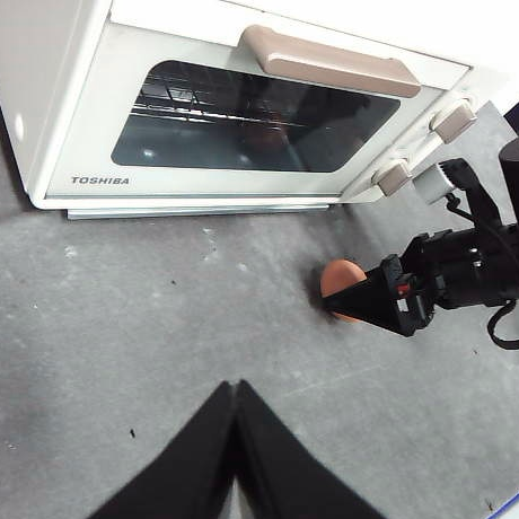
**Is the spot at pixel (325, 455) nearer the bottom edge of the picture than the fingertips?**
Yes.

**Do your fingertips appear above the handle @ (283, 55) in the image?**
No.

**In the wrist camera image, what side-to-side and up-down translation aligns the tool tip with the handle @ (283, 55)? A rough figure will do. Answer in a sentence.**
It needs 1in right and 3in up.

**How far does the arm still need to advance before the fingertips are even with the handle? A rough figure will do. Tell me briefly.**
7in in the pointing direction.

